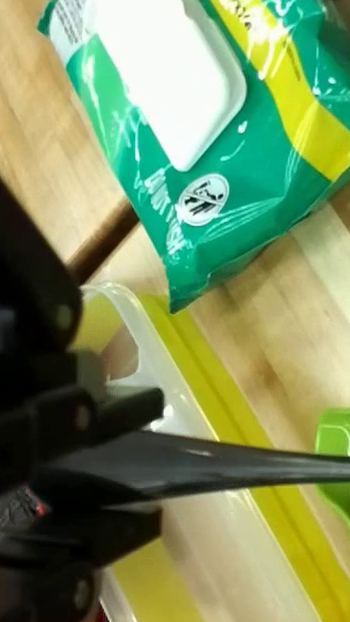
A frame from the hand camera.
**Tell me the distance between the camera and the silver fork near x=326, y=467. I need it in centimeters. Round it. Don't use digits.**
sixteen centimetres

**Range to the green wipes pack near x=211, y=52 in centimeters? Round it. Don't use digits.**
thirty-five centimetres

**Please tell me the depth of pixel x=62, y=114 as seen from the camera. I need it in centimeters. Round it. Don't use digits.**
fifty centimetres

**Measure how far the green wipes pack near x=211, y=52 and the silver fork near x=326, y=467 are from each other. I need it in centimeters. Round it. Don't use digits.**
twenty-four centimetres

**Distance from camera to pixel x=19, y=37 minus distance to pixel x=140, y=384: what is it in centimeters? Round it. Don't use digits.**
thirteen centimetres

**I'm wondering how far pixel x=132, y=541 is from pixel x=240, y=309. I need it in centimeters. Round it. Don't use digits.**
twenty-six centimetres

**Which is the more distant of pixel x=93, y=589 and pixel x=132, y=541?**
pixel x=132, y=541

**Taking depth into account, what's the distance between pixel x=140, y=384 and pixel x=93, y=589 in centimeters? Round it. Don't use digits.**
twenty-seven centimetres

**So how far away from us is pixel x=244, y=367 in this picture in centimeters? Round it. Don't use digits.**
forty centimetres

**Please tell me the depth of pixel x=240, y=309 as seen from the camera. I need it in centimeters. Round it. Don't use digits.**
forty centimetres

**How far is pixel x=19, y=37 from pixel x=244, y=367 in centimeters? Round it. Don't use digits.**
thirty-one centimetres

